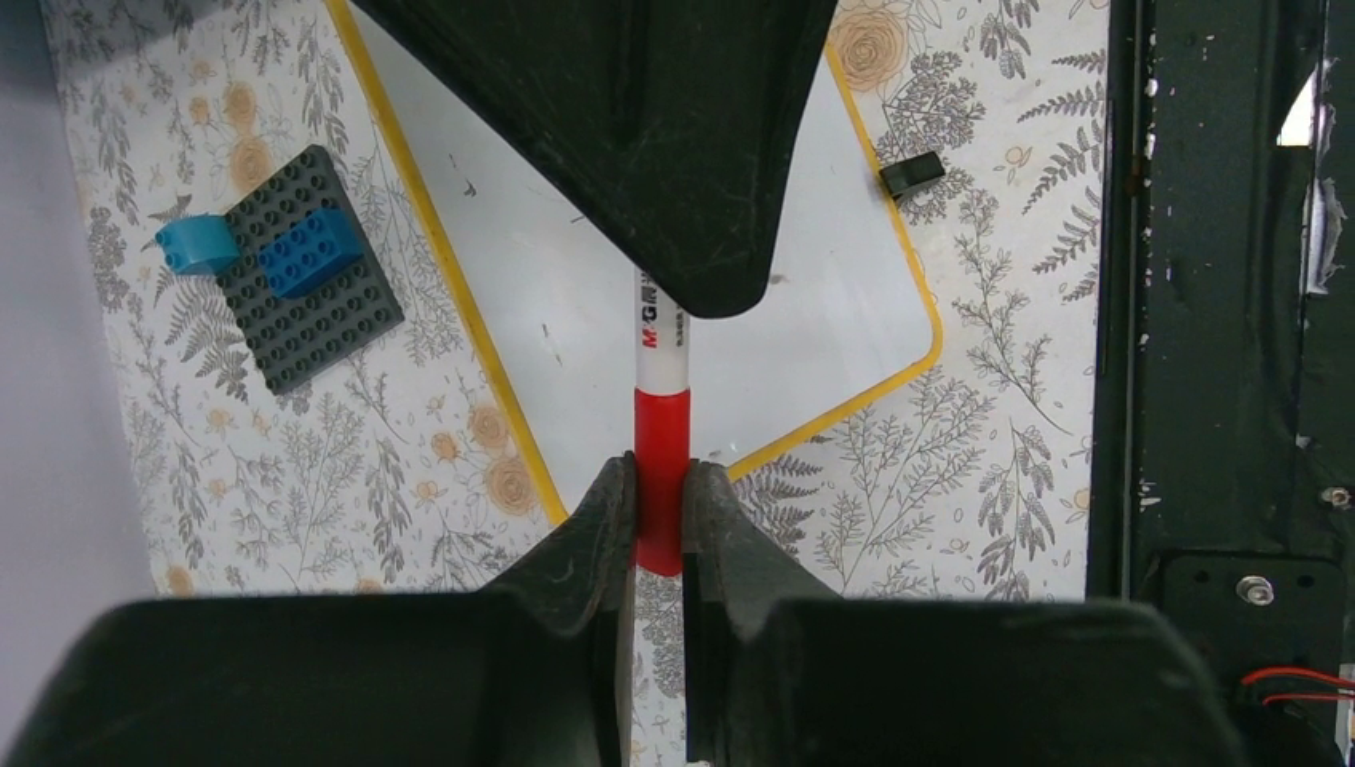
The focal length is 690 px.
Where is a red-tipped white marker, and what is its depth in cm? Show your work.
Pixel: (660, 318)
Opposite edges: (635, 423), (689, 423)
Span in the image = 689 − 635 = 54 px
True span ≈ 1.0 cm
Distance from the camera = focal length × true span / span in the image = 690 × 1.0 / 54 = 12.8 cm
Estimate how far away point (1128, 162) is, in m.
0.32
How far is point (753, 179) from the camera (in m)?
0.10
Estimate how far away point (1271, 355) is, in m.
0.31
